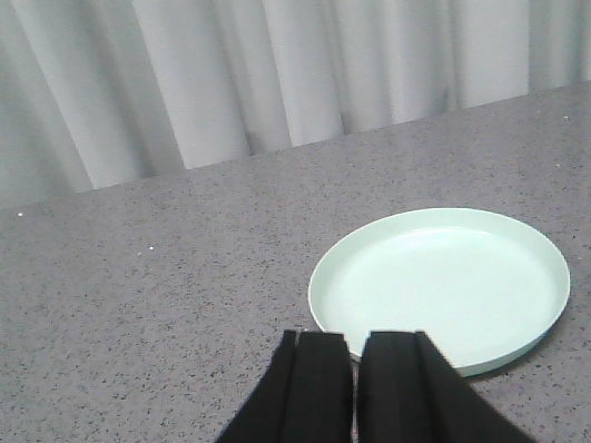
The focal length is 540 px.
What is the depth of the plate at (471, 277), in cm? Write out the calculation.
True size ≈ 18.1 cm
Edges: (315, 268), (563, 307)
Size in pixels = √((563 - 315)² + (307 - 268)²) = 251 px
Depth = focal length × true size / size in pixels = 540 × 18.1 / 251 = 38.9 cm
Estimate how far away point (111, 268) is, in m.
0.511
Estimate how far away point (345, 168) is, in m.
0.613
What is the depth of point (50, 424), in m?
0.358
